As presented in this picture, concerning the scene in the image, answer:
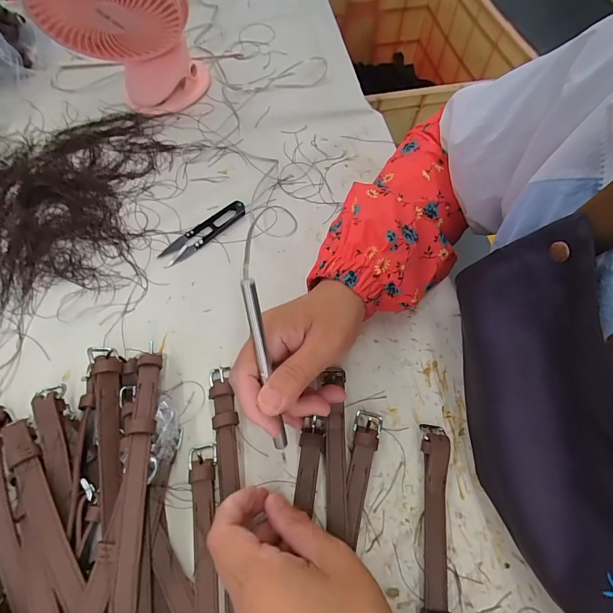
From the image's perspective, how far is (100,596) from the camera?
22.0 cm

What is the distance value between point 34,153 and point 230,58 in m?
0.274

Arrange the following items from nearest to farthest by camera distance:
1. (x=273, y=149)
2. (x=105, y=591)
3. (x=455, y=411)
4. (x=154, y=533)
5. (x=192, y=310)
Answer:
(x=105, y=591) → (x=154, y=533) → (x=455, y=411) → (x=192, y=310) → (x=273, y=149)

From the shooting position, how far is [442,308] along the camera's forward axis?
0.339 metres

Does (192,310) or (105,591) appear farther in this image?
(192,310)

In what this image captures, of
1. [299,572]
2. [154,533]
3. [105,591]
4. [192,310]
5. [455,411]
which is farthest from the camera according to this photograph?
[192,310]

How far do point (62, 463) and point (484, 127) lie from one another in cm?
40.1

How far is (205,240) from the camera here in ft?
1.211

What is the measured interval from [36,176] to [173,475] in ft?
1.113

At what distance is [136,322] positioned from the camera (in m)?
0.335

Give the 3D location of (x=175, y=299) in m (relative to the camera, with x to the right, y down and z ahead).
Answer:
(-0.126, -0.007, 0.344)

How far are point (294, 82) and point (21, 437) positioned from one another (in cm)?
48.1

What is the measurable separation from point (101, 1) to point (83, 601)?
0.473m

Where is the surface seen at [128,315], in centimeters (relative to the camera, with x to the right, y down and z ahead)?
(-16.9, 0.8, 33.8)

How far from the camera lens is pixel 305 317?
245 mm

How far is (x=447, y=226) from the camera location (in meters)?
0.334

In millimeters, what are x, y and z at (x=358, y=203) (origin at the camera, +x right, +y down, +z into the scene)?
(43, -87, 300)

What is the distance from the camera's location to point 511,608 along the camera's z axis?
240 mm

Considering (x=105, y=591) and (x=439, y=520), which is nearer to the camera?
(x=105, y=591)

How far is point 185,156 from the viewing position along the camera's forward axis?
415 millimetres

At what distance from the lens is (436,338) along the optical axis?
325 mm

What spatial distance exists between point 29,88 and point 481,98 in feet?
1.701
